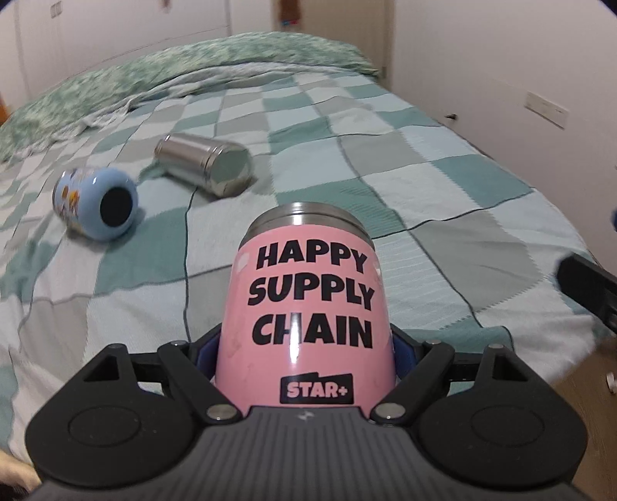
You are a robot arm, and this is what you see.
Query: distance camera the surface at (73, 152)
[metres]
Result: 0.503 metres.
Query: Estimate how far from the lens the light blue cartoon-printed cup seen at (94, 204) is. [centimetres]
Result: 22.1 centimetres.
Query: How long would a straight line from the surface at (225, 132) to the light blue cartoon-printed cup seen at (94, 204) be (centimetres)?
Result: 28.7 centimetres.
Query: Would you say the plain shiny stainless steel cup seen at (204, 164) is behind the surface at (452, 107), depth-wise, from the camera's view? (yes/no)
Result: No.
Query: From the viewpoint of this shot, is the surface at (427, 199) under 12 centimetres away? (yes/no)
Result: No.
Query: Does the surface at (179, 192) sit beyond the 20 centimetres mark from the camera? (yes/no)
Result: Yes.
